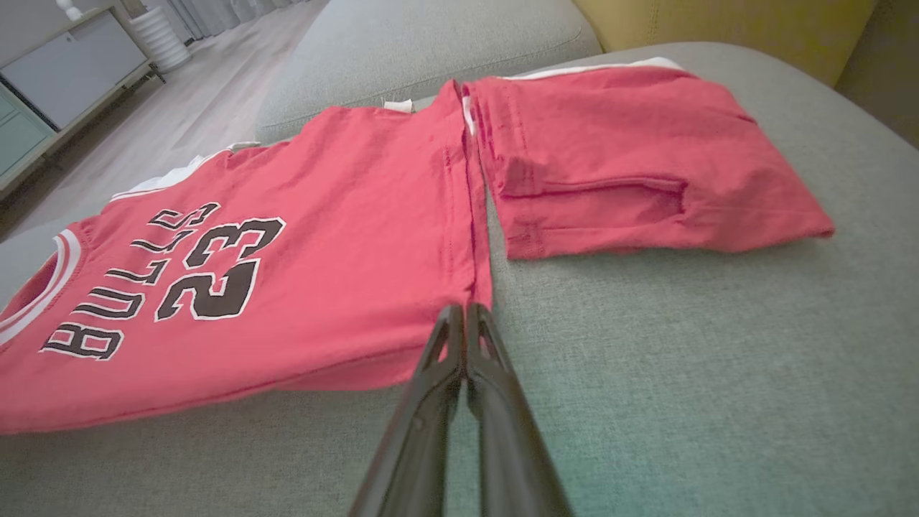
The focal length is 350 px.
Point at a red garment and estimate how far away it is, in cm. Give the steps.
Pixel: (633, 164)
Endpoints: (483, 165), (781, 156)
Size in the image = √((781 − 483)² + (165 − 156)²) = 298 px
Actual size ≈ 15.0 cm
Depth = focal length × actual size / size in the image = 350 × 15.0 / 298 = 17.6 cm
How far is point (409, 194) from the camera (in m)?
0.24
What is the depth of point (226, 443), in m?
0.17
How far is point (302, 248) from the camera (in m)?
0.23
